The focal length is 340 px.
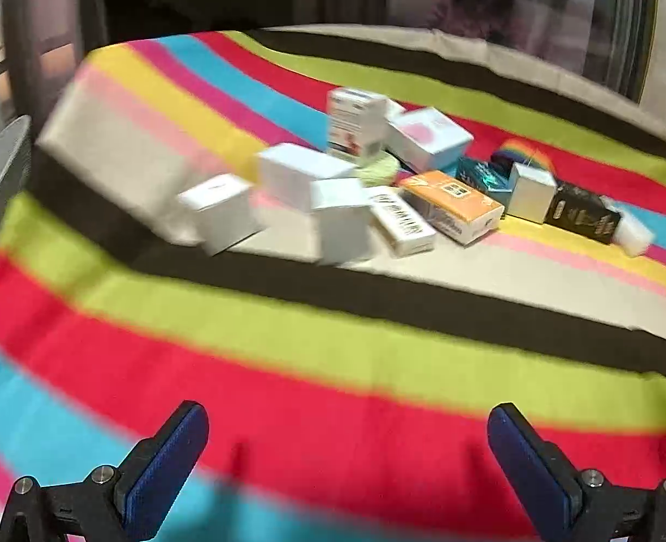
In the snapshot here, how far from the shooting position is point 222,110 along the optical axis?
0.289 metres

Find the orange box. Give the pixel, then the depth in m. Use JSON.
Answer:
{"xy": [454, 204], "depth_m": 0.233}

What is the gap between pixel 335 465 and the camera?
0.124m

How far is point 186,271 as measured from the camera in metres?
0.216

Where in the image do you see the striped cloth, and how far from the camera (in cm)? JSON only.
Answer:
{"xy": [299, 365], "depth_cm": 16.2}

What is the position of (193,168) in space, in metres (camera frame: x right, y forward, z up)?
(-0.116, 0.254, 0.087)

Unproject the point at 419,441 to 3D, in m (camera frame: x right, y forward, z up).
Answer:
(0.038, 0.131, -0.075)

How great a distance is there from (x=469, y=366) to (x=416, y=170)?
223mm

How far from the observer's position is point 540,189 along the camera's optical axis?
0.831 ft

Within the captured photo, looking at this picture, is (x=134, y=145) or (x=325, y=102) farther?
(x=325, y=102)

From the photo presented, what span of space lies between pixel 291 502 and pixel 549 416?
132 millimetres

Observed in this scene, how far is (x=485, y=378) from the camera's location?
15.4 cm

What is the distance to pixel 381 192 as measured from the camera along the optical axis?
10.43 inches

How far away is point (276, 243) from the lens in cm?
23.7

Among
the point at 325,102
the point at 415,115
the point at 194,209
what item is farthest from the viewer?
the point at 325,102

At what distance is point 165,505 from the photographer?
6.7 cm

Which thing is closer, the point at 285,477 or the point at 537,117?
the point at 285,477

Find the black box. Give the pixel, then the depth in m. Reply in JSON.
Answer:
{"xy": [585, 212], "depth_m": 0.251}

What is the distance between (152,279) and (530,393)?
9.68 inches

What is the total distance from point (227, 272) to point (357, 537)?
0.173 m
